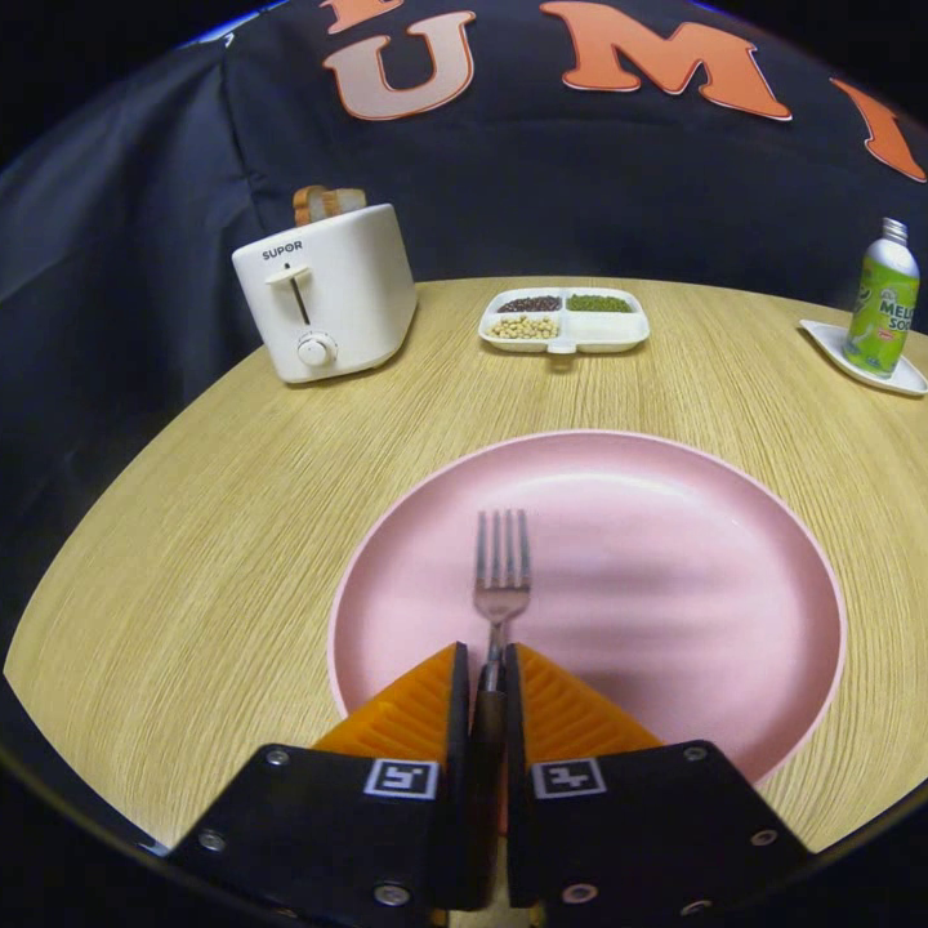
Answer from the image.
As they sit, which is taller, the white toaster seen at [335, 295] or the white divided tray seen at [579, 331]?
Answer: the white toaster
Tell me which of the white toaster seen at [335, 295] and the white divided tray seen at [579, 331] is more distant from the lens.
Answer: the white divided tray
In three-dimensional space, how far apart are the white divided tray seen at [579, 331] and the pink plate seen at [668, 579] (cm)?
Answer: 27.4 cm
